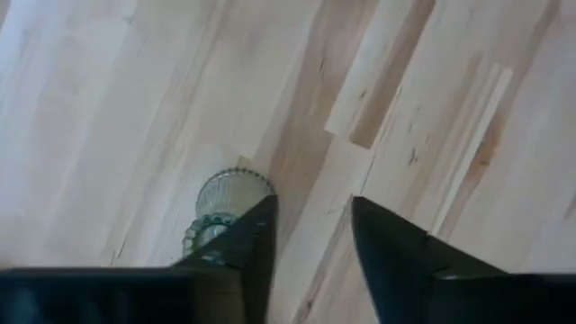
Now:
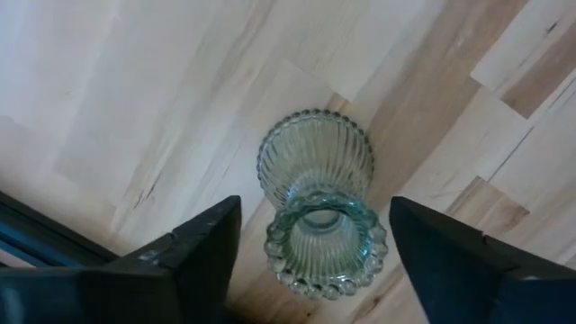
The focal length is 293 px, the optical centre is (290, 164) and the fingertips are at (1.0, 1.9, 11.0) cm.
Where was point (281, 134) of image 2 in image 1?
[208, 189]
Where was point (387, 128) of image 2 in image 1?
[280, 173]
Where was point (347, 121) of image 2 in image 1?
[252, 173]
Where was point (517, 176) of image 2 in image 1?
[376, 190]
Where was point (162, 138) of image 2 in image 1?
[126, 208]
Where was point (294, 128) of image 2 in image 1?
[216, 183]
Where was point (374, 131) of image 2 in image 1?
[272, 177]
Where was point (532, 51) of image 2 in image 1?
[357, 108]
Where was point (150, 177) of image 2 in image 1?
[120, 239]
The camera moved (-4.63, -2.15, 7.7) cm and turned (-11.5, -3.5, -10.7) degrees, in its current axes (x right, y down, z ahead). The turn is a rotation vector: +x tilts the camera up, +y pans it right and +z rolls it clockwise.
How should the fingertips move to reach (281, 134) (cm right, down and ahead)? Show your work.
Match in image 1: (208, 189)
Lens distortion: small
With the camera's turn undone = (208, 189) rotated by (11.5, 3.5, 10.7) degrees = (229, 116)
Disparity in x = 229 - 281 = -52 px
Pixels from centre = 229 - 290 = -61 px
Depth = (focal length * move right - pixels from centre * move ahead) / disparity = (293 * (-4.63) - (-61) * 7.7) / (-52) = (-1356.59 - (-469.7)) / (-52) = -886.89 / (-52) = 17.1 cm
Right of the camera = (x - centre x) * depth / focal length = (281 - 290) * 17.1 / 293 = -0.5 cm
Down from the camera = (y - centre y) * depth / focal length = (134 - 164) * 17.1 / 293 = -1.8 cm
From the fingertips = (right, down, depth) - fingertips = (-0.5, -1.8, 17.1) - (1.0, 1.9, 11.0) = (-1.5, -3.7, 6.1) cm
Between the fingers? no
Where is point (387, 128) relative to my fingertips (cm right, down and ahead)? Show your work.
Match in image 1: (280, 173)
Lens distortion: small
With the camera's turn undone = (280, 173) rotated by (11.5, 3.5, 10.7) degrees = (302, 114)
Disparity in x = 302 - 387 = -85 px
Pixels from centre = 302 - 290 = 12 px
Depth = (focal length * move right - pixels from centre * move ahead) / disparity = (293 * (-4.63) - 12 * 7.7) / (-85) = (-1356.59 - 92.4) / (-85) = -1448.99 / (-85) = 17.0 cm
Right of the camera = (x - centre x) * depth / focal length = (387 - 290) * 17.0 / 293 = 5.6 cm
Down from the camera = (y - centre y) * depth / focal length = (128 - 164) * 17.0 / 293 = -2.1 cm
From the fingertips = (right, down, depth) - fingertips = (5.6, -2.1, 17.0) - (1.0, 1.9, 11.0) = (4.6, -4.0, 6.0) cm
Between the fingers? no
